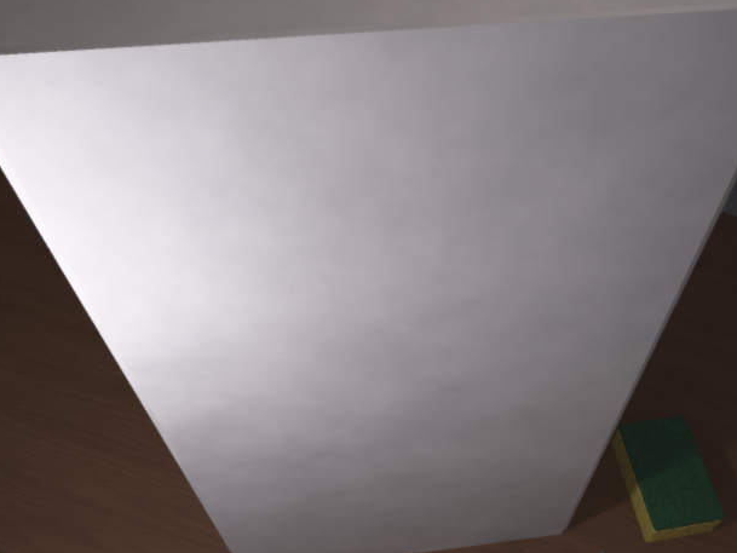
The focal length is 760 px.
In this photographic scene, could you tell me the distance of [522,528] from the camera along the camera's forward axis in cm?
73.4

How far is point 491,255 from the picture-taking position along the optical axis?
1.259ft

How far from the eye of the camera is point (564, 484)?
653 mm

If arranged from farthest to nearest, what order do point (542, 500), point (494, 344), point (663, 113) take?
point (542, 500)
point (494, 344)
point (663, 113)

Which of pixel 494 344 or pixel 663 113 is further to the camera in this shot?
pixel 494 344

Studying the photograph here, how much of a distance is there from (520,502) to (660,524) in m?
0.158

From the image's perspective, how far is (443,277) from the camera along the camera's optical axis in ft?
1.295

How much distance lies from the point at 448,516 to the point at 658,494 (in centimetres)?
22.5

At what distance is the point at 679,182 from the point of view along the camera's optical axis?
1.150 feet

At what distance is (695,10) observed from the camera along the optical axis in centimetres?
27.5

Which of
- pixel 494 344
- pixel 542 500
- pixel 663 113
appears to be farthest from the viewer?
pixel 542 500

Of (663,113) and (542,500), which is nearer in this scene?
(663,113)

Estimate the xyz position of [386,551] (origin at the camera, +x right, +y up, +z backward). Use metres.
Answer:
(0.018, -0.267, -0.744)

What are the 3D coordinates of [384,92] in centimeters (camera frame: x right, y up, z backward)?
(0.6, 7.1, -29.5)

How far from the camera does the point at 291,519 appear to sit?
0.649 metres

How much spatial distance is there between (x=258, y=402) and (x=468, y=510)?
283 mm

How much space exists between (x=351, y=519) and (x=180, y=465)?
0.181 m

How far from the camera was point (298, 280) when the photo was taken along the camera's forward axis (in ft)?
1.265

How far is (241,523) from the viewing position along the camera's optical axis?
25.33 inches

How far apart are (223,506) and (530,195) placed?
0.389 metres

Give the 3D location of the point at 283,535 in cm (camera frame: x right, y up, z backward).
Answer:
(-7.3, -22.7, -67.7)

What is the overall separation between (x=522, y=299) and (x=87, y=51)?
25.0 centimetres
